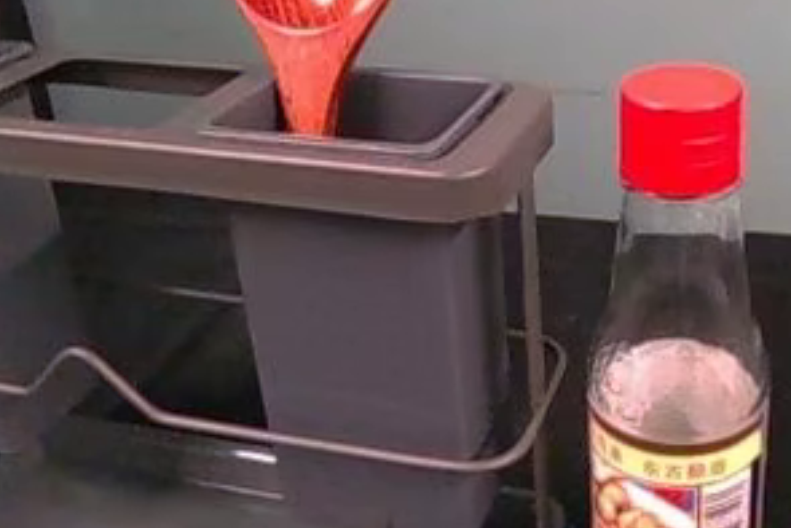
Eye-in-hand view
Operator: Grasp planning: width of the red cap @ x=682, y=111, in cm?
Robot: Approximately 2.7 centimetres.
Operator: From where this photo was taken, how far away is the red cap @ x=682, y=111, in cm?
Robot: Approximately 22.8 centimetres.
